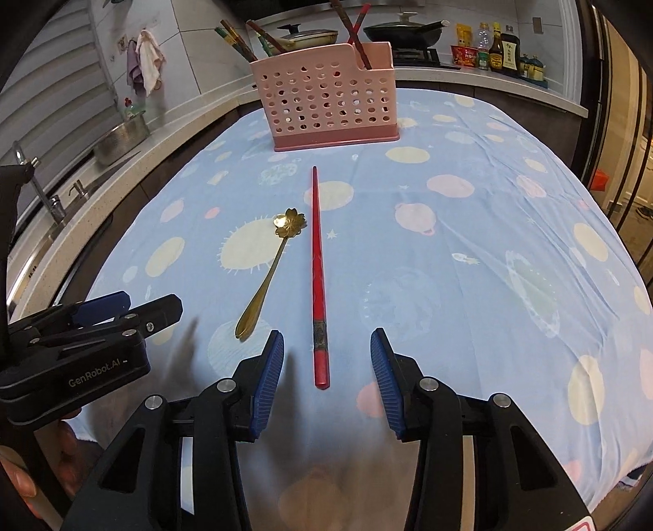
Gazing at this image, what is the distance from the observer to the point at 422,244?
177mm

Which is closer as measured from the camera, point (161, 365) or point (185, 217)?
point (161, 365)

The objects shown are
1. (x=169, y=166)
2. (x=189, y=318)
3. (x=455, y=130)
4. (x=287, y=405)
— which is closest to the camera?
(x=287, y=405)

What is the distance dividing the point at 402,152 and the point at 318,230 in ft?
0.549

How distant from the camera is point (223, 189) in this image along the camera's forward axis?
0.948 feet

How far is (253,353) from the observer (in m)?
0.145

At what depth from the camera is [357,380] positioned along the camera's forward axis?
0.125 metres

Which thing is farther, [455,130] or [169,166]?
[169,166]

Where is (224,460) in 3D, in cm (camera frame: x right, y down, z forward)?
(-2.6, 4.7, 4.7)

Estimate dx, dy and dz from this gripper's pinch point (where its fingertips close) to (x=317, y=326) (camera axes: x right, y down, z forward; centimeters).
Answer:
(-0.7, -0.6, 1.8)

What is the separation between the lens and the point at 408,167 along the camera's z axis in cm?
24.9

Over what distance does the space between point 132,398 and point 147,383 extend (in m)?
0.022

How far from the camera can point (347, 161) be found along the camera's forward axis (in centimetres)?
27.6

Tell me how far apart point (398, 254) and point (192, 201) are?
269 mm

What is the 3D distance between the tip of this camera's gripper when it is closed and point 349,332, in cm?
1.9

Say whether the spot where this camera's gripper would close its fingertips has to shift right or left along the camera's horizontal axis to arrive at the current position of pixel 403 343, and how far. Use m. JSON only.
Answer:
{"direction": "right", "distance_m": 0.041}

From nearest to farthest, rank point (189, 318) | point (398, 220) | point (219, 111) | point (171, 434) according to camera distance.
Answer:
point (171, 434)
point (189, 318)
point (398, 220)
point (219, 111)

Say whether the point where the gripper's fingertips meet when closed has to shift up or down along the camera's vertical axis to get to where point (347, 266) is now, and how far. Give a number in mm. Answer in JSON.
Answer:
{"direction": "up", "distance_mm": 42}

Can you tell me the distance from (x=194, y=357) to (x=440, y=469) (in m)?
0.157

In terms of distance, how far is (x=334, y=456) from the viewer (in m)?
0.100

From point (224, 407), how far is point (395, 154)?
0.988 ft

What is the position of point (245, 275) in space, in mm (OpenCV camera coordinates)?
(-63, 0, 188)

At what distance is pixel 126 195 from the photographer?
0.371 meters

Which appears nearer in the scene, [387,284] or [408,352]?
[408,352]

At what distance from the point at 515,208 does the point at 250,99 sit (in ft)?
2.783

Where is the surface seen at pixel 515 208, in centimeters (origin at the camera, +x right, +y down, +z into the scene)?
(17.8, -6.3, 18.6)

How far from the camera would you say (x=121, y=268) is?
0.235 meters
